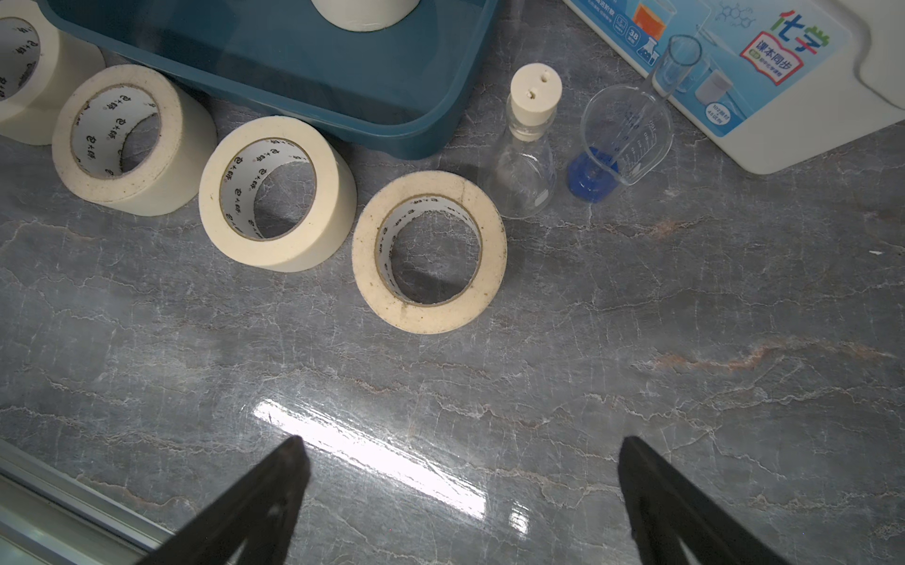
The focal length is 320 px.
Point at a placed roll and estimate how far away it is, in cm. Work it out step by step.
Pixel: (429, 191)
Opposite edges: (429, 171), (429, 333)
Size in pixels = 333 - 171 = 162 px
Physical size ≈ 11.5 cm
Depth = focal length * physical size / size in pixels = 320 * 11.5 / 162 = 22.7 cm
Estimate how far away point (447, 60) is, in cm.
29.3
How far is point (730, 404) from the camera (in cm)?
24.3
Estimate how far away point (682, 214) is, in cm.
26.5
